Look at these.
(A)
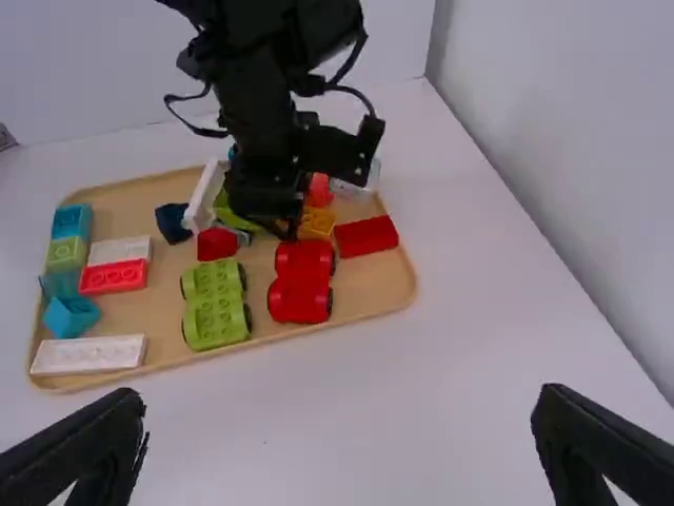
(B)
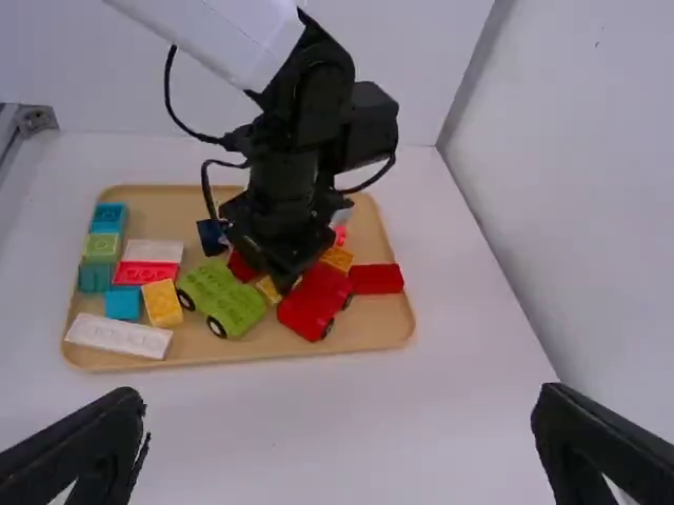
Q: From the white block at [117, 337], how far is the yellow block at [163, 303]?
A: 0.054 meters
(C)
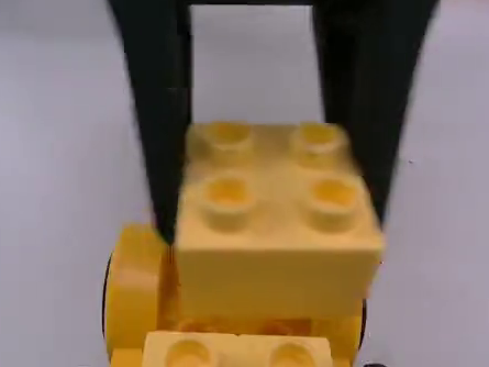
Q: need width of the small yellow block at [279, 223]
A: 0.034 meters
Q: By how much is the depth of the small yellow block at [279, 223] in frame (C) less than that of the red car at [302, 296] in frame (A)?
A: 0.322 meters
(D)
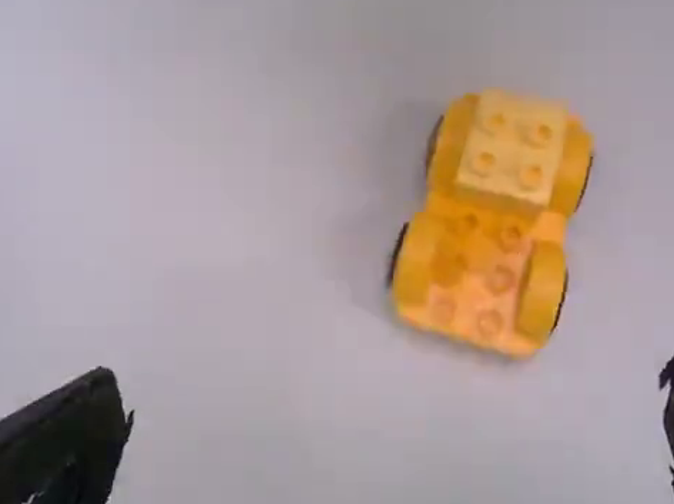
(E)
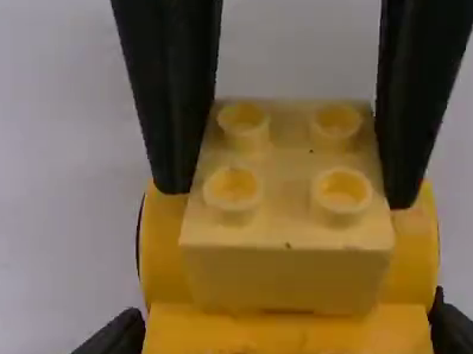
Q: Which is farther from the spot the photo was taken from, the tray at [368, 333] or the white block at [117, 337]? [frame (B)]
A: the tray
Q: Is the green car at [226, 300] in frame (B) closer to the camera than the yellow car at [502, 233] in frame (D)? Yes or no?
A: no
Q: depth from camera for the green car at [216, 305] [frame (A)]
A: 0.399 meters
